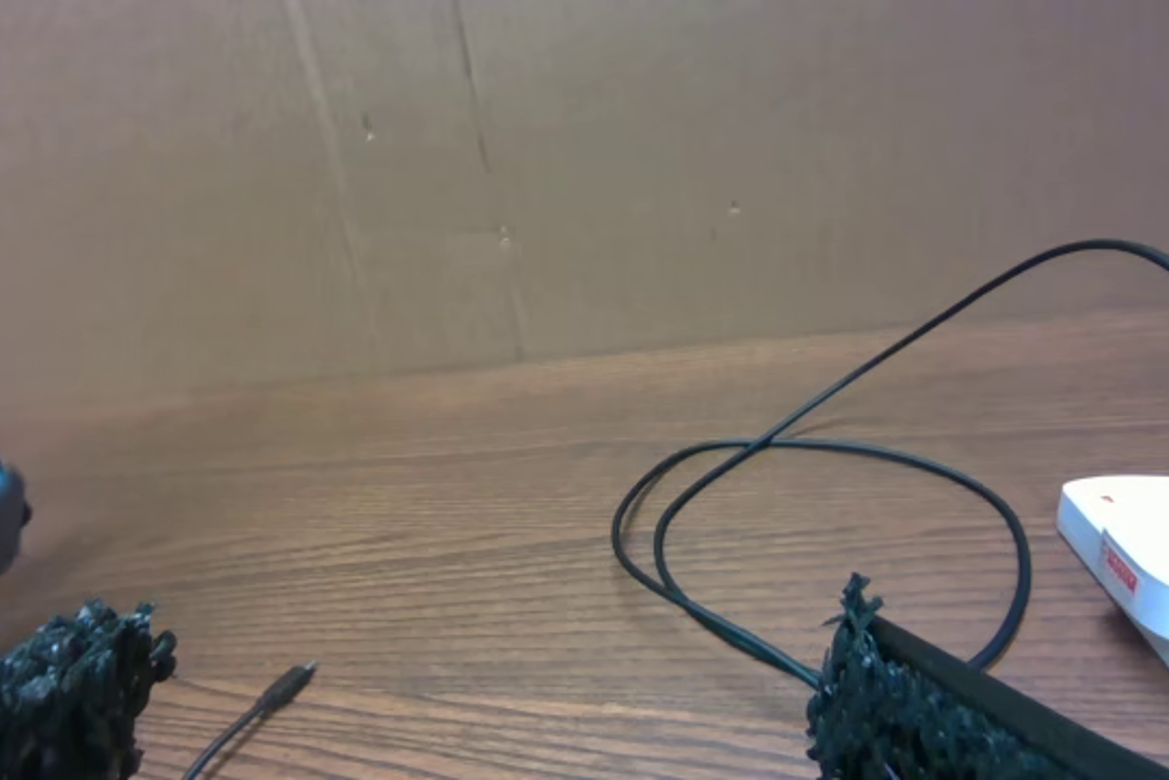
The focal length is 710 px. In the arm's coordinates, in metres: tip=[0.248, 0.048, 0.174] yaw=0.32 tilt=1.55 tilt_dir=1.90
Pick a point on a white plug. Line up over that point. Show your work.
White plug: at (1150, 577)
Going straight down, the gripper lands: below the image
Offset right in the image ≈ 0.215 m
Offset up in the image ≈ 0.131 m
Image right, in the arm's axes = (cos(yaw), sin(yaw)) = (cos(0.32), sin(0.32)) = (0.949, 0.315)
Image up, in the arm's axes = (-sin(yaw), cos(yaw)) = (-0.315, 0.949)
Move = offset right × image right + offset up × image up = 0.215 × (0.949, 0.315) + 0.131 × (-0.315, 0.949) = (0.163, 0.192) m
New position = tip + move = (0.248, 0.048) + (0.163, 0.192) = (0.411, 0.240) m
Length of the move = √(0.163² + 0.192²) = 0.252 m
Already lined up (within 0.02 m)? 0.252 ≥ 0.02, so no
